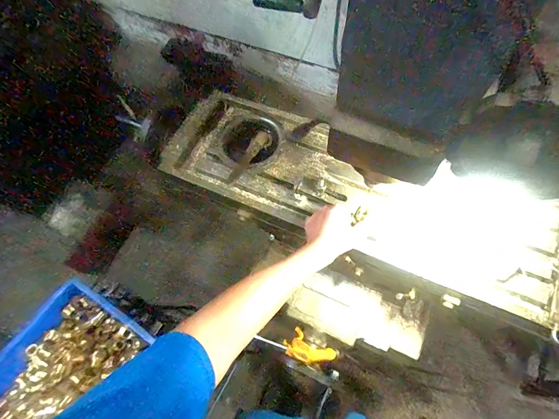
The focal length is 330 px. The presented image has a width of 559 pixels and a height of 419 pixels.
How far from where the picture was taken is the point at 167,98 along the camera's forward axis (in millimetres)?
680

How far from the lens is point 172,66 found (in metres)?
0.658

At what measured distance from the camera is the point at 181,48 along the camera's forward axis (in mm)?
662

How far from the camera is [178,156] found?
70.3 centimetres

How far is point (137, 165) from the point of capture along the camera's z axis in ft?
2.161

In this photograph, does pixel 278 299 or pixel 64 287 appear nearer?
pixel 278 299

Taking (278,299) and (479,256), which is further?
(479,256)

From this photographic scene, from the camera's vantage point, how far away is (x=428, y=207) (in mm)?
634

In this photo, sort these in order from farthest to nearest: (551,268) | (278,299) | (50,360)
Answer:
1. (50,360)
2. (551,268)
3. (278,299)

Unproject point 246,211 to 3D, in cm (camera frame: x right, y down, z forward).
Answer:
(-6.7, 0.3, 67.6)

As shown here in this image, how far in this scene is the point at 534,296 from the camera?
0.521 meters

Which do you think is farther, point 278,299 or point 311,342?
point 311,342

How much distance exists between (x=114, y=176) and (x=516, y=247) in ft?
2.418

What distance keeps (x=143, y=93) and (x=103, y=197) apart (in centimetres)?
21.1

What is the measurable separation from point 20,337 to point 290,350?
0.516 m

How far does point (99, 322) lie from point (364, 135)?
2.143 feet

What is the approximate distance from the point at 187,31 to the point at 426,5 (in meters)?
0.530

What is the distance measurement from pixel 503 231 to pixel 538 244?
54mm

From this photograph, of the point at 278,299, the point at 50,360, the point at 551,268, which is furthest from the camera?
the point at 50,360

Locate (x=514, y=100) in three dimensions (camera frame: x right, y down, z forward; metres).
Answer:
(0.229, -0.107, 0.320)

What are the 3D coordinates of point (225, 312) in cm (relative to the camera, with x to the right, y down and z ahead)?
(-6.2, 12.0, 38.0)

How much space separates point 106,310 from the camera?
69.8 cm

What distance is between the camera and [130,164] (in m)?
0.642
